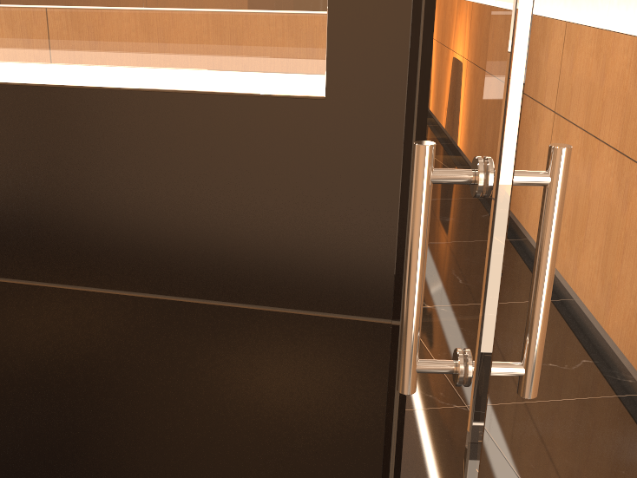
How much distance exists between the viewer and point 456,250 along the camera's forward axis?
1015 millimetres

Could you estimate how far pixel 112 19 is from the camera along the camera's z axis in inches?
67.9

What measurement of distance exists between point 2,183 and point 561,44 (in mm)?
3575

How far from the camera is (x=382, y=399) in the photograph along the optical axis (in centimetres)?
190

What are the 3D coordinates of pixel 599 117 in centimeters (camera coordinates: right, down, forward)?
(139, -60, 391)

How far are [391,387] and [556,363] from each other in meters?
2.11

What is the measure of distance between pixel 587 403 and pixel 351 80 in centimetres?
221

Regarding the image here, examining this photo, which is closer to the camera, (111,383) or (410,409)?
(410,409)

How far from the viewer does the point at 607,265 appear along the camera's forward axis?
3733mm

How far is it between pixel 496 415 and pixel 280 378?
155 centimetres

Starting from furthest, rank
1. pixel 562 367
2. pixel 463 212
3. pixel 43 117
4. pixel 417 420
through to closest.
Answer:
pixel 562 367, pixel 43 117, pixel 417 420, pixel 463 212

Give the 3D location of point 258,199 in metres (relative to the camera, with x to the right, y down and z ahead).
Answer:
(-0.14, -0.09, 1.79)

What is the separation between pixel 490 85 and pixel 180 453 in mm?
1544

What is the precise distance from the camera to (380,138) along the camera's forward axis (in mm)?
1693

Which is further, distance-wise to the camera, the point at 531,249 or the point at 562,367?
the point at 531,249

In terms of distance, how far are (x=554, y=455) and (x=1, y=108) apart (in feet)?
7.52

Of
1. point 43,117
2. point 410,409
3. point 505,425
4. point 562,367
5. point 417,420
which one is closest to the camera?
point 417,420

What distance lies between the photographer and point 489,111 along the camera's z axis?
846mm

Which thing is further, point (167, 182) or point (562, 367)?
point (562, 367)

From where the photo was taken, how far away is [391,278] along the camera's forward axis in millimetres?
1794

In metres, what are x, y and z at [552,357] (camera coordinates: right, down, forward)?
(1.10, 0.56, 3.69)

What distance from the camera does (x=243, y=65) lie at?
1.70 meters

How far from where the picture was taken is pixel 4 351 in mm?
2077
